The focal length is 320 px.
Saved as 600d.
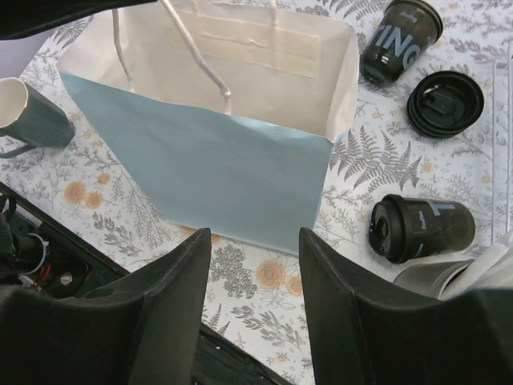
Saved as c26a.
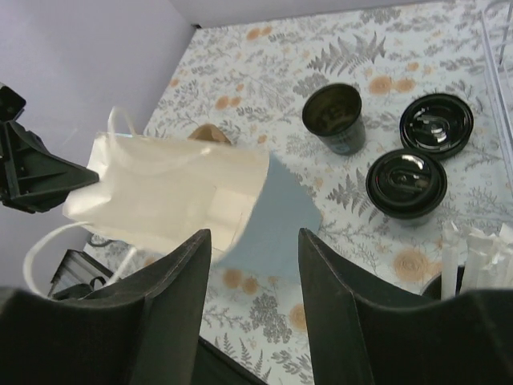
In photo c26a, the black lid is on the right.
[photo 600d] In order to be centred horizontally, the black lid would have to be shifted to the left.
